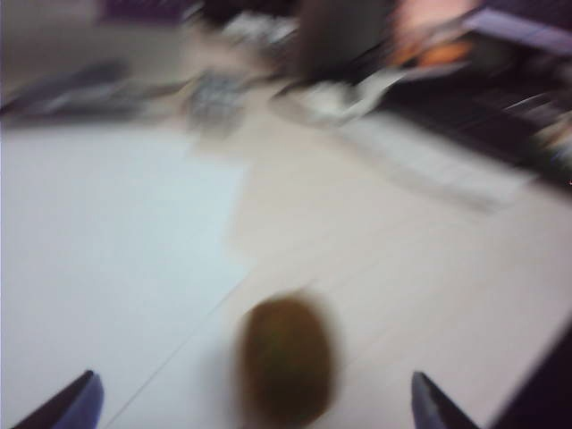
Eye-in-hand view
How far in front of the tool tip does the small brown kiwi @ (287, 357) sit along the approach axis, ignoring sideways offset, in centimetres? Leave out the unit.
8.1
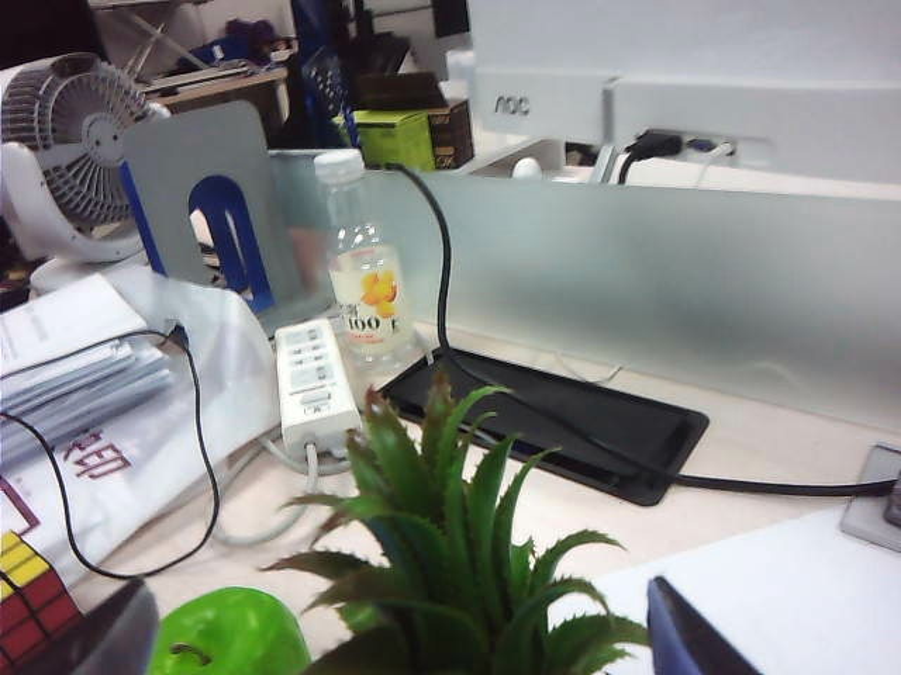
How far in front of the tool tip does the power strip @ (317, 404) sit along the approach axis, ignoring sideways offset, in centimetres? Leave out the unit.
32.8
